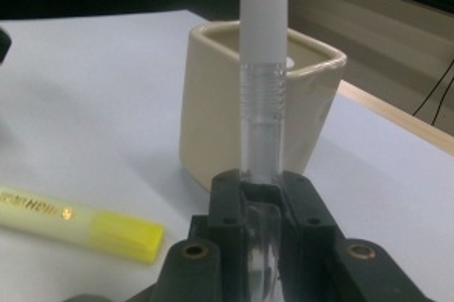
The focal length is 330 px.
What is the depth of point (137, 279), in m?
0.186
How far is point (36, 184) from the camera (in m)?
0.227
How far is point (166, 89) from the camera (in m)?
0.360
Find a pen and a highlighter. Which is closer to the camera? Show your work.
Pen: pixel (261, 131), depth ~ 9.0 cm
Highlighter: pixel (62, 221), depth ~ 19.0 cm
Depths: 9.0 < 19.0
Closer to the camera: pen
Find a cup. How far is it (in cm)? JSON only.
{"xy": [220, 124], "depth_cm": 20.3}
